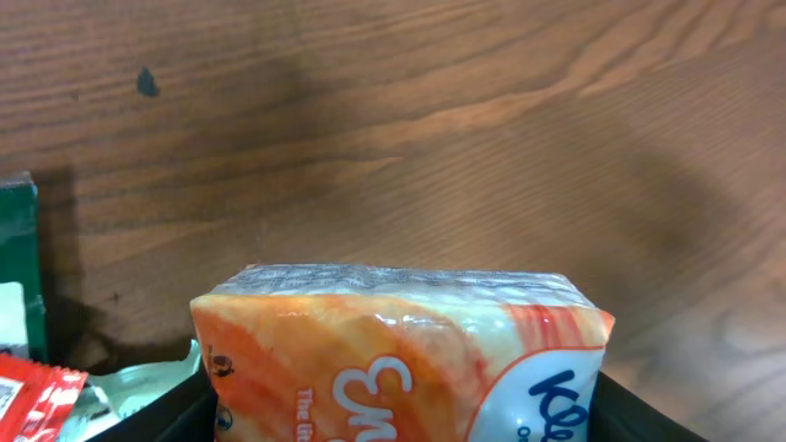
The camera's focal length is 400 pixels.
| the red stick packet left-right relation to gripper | left |
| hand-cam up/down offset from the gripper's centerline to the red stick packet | down 0.048 m |
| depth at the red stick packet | 0.146 m |
